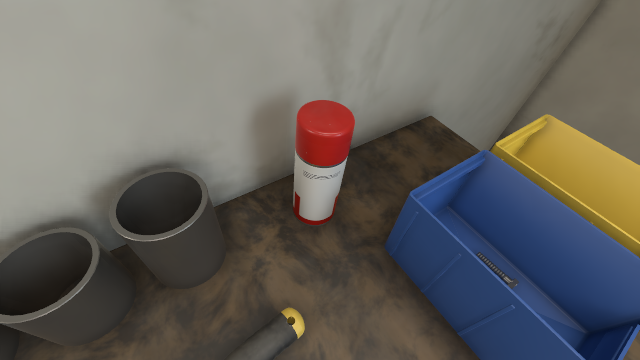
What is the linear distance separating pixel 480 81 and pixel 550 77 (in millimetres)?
453

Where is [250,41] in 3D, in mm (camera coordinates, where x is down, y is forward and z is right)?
(-141, 287, -71)

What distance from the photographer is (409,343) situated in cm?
32.6

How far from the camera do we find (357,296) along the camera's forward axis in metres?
0.355

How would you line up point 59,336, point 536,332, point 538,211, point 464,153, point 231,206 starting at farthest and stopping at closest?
point 464,153 > point 231,206 > point 538,211 > point 59,336 > point 536,332

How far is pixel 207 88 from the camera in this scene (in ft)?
0.967

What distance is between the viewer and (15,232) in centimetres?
28.2

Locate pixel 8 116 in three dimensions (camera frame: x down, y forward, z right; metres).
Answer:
(-0.049, 0.218, -0.241)

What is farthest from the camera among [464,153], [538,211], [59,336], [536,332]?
[464,153]

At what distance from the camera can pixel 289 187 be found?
45.9 cm

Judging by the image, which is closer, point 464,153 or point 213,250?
point 213,250

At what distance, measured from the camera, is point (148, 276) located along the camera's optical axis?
34.7 centimetres

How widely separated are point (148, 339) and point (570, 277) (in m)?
0.493

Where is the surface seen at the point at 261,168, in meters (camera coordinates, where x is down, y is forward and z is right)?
(-0.018, 0.430, -0.089)

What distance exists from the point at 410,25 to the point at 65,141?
16.98 inches

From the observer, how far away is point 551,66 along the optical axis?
2.957ft

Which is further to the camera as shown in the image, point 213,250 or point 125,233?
point 213,250

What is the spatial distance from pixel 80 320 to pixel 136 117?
0.198 m

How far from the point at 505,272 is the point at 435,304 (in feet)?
0.409

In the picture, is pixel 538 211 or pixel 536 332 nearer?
pixel 536 332

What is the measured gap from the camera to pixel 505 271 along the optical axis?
0.393 m

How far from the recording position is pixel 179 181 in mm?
317

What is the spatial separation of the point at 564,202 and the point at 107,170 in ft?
1.700
